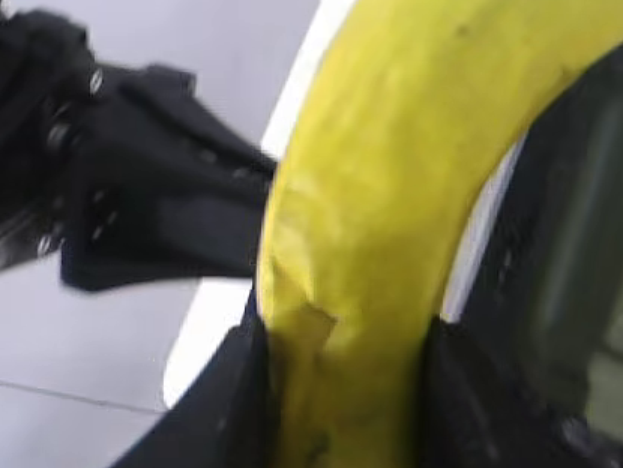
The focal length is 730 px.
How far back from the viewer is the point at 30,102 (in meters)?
0.213

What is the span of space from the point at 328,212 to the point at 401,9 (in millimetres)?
28

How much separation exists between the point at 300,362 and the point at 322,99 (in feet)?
0.117

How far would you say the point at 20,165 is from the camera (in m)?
0.216

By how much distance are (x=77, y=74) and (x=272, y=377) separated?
15.1cm

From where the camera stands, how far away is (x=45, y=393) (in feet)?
3.179

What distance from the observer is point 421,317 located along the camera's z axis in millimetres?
101

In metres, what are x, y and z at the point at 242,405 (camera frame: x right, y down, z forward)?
(-0.008, 0.021, 0.092)

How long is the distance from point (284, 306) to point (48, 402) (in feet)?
3.132

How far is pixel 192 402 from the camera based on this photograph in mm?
92

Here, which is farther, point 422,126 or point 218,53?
point 218,53

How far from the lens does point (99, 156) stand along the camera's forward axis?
0.217m

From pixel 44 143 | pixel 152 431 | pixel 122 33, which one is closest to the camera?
pixel 152 431

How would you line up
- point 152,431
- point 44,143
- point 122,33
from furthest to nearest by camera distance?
point 122,33 > point 44,143 > point 152,431

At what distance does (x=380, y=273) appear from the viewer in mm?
97

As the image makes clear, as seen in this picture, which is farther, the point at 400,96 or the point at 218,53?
the point at 218,53

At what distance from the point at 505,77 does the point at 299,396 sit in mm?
51

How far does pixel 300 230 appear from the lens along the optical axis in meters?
0.099

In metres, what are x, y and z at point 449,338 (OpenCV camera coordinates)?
(0.020, 0.015, 0.107)

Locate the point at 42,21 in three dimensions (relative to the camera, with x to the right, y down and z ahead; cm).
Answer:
(-8.1, -6.5, 22.8)

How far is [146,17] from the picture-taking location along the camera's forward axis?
0.893 m
